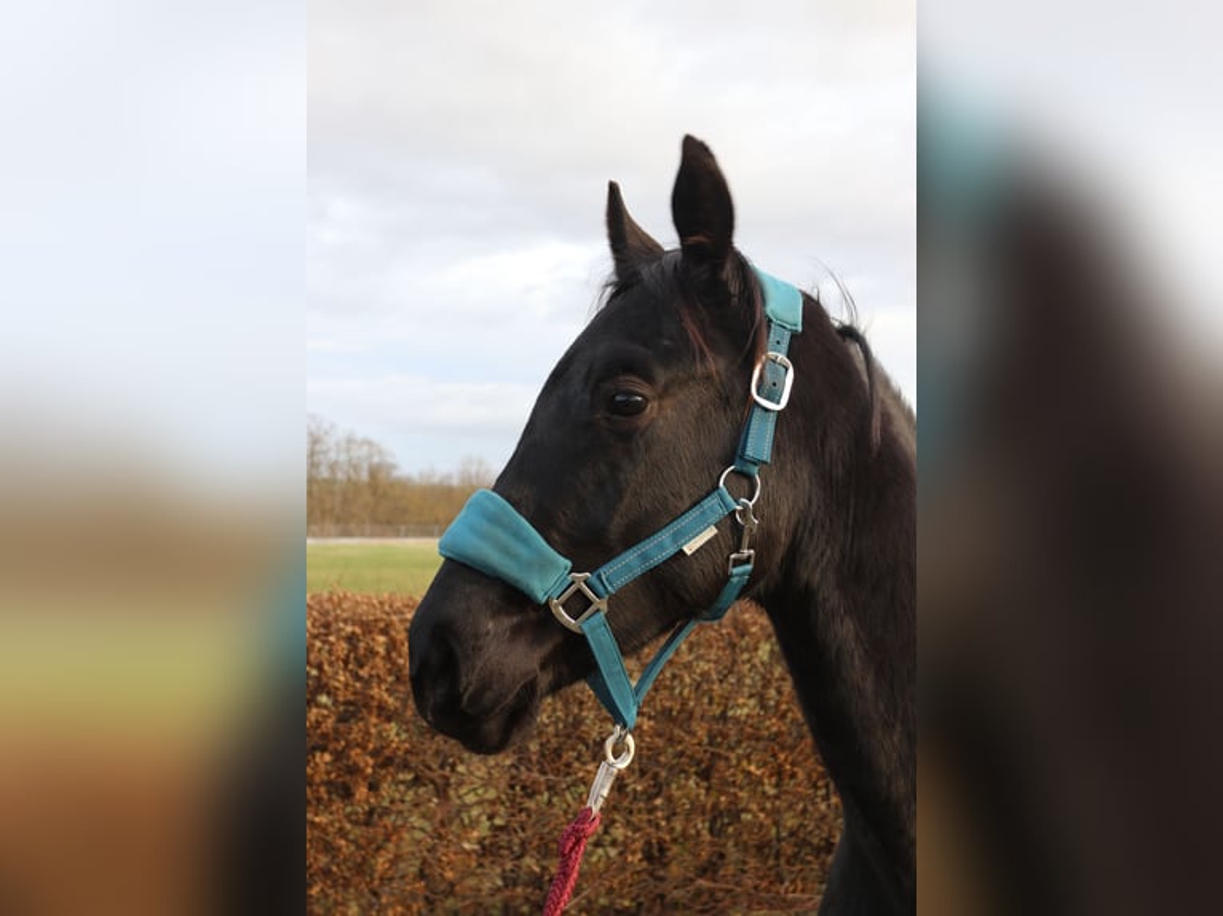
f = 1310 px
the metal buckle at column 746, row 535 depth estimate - 132.7 centimetres
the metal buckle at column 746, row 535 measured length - 8.5 centimetres
